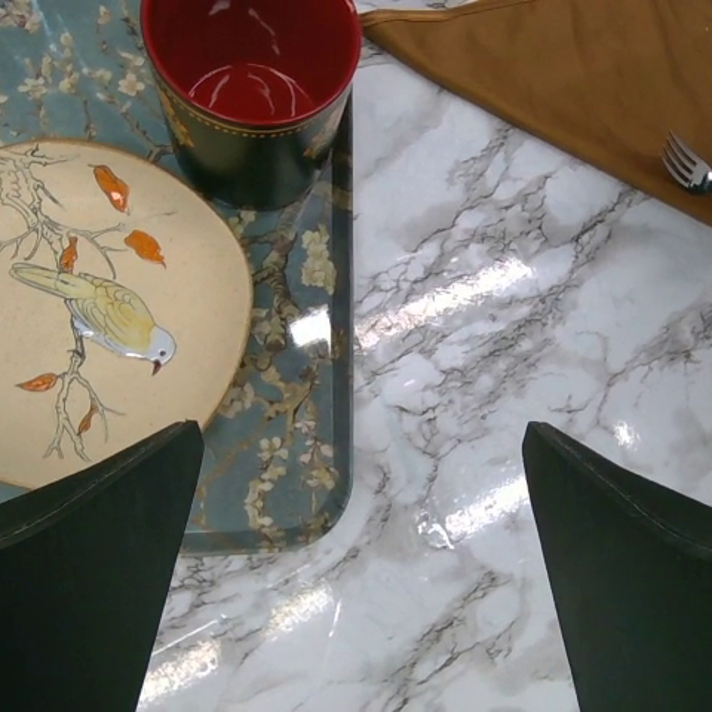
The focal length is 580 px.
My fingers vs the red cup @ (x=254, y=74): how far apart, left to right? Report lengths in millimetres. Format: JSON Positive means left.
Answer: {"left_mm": 78}
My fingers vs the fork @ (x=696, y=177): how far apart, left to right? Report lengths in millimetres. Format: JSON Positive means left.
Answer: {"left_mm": -247}
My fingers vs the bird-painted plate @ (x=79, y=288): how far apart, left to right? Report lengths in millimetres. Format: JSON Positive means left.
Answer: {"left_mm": 176}
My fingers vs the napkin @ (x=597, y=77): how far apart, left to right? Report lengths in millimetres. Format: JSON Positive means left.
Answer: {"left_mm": -172}
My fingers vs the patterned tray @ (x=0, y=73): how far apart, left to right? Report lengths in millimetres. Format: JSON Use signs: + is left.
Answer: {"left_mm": 235}
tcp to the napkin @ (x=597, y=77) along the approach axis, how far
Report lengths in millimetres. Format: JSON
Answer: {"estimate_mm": 377}
